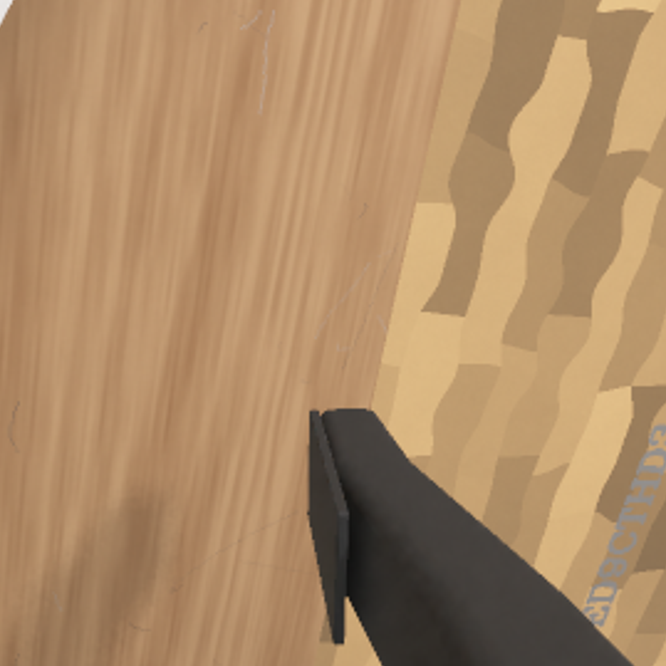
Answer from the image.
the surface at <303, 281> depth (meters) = 0.174
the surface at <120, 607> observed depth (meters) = 0.192
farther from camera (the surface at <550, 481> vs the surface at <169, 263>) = surface at <550, 481>
